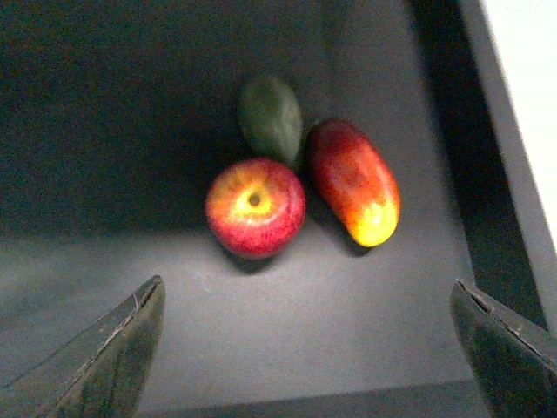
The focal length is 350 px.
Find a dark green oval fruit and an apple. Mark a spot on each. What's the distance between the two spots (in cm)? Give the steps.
Dark green oval fruit: at (271, 117), depth ≈ 30.2 cm
Apple: at (255, 206), depth ≈ 26.0 cm
Gap in the image plane ≈ 8.0 cm
Depth gap = 30.2 - 26.0 = 4.2 cm
Total distance = √(gap in the image plane² + depth gap²) = √(8.0² + 4.2²) = 9.0 cm
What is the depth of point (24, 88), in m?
0.331
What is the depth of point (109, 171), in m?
0.318
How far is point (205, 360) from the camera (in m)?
0.284
